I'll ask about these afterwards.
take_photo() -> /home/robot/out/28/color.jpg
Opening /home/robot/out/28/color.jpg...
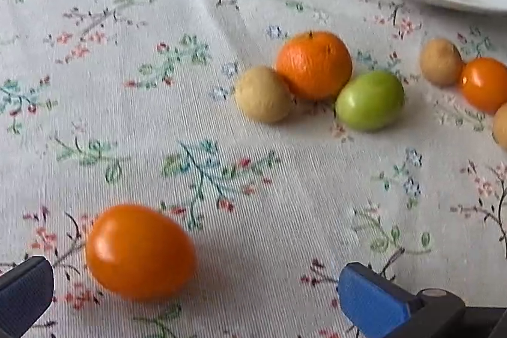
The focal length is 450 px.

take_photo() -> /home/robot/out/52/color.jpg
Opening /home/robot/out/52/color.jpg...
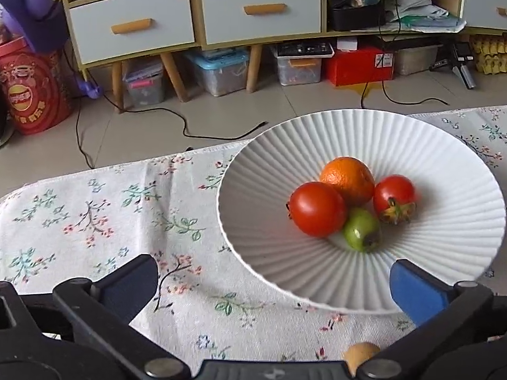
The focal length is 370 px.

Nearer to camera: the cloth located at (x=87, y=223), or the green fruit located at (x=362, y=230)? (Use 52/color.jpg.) The green fruit is closer to the camera.
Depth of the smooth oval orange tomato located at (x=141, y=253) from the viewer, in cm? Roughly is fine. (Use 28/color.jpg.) 14 centimeters from the camera.
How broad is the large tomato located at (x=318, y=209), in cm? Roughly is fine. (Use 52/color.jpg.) It's about 4 centimeters across.
